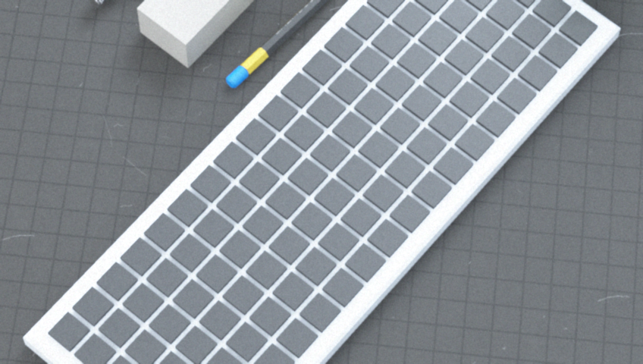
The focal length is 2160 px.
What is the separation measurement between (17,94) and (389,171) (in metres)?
0.218

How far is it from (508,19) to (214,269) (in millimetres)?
226

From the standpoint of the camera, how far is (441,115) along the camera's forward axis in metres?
1.203

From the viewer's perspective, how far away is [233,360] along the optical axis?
114.1cm

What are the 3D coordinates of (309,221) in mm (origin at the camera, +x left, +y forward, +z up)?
(6, 1175, -21)

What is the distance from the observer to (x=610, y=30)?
4.035 ft

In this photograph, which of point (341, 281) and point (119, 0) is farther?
point (119, 0)

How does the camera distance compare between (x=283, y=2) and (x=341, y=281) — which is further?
(x=283, y=2)

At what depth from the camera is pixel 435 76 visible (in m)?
1.213

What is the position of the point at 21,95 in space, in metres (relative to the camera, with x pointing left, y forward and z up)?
(0.170, 1.225, 0.049)

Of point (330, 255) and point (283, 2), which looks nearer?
point (330, 255)

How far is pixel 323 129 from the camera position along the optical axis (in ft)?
3.944

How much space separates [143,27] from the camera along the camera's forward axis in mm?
1234

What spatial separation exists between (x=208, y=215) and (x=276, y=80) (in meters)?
0.092

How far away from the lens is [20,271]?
1.180 metres

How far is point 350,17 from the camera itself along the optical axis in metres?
1.229

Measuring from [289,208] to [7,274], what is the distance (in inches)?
6.24
